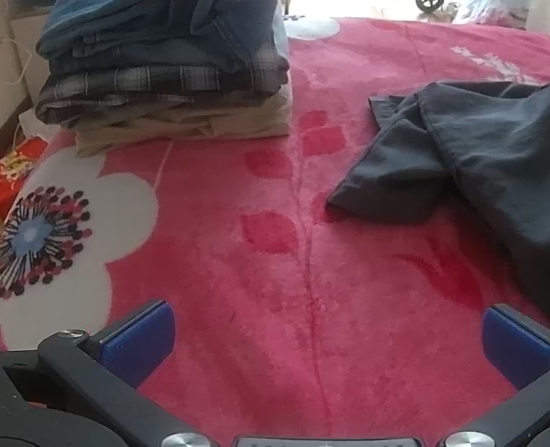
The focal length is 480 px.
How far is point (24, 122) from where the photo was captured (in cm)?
127.8

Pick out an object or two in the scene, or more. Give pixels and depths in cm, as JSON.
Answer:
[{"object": "bed", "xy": [261, 284], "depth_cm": 35.5}, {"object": "dark garment", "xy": [518, 181], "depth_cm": 34.6}]

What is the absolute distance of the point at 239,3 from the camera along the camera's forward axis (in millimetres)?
394

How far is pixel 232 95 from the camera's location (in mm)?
445

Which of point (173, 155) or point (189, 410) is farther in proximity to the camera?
point (173, 155)

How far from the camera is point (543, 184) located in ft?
1.108

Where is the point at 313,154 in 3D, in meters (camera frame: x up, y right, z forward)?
(0.066, 0.037, 0.467)

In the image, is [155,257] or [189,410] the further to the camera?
[155,257]

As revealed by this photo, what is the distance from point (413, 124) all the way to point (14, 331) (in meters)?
0.395

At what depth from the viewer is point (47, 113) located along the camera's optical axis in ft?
1.471

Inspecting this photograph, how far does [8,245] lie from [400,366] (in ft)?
1.125

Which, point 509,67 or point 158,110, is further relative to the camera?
point 509,67

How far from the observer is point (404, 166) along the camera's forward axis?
15.47 inches

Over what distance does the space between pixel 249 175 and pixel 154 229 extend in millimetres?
103

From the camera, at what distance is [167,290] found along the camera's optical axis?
0.353 metres

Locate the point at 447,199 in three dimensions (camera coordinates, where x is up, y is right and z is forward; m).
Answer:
(0.021, 0.151, 0.407)

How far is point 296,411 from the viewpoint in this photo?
11.06 inches

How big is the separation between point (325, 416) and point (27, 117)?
1.344m
